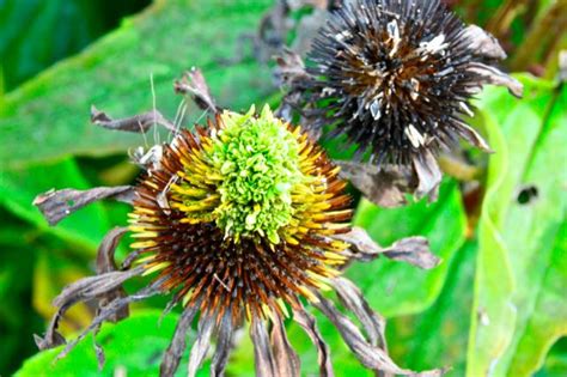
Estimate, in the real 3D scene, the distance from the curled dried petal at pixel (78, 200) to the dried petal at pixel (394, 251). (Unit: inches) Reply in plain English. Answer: A straight line from the curled dried petal at pixel (78, 200) to the dried petal at pixel (394, 251) would be 2.1in long.
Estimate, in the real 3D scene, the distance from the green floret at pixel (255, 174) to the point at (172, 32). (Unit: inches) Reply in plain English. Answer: A straight line from the green floret at pixel (255, 174) to the point at (172, 32) would be 3.8in long.
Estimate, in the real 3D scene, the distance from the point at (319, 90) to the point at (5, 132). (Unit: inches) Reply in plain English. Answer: A straight line from the point at (319, 90) to the point at (5, 132) would be 3.1in long.
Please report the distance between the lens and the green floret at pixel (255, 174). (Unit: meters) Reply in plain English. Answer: The range from the camera to the green floret at pixel (255, 174) is 0.215m.
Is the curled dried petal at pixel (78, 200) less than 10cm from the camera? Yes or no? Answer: no
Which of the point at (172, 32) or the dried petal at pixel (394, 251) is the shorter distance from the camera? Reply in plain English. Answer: Between the point at (172, 32) and the dried petal at pixel (394, 251), the one more in the foreground is the dried petal at pixel (394, 251).
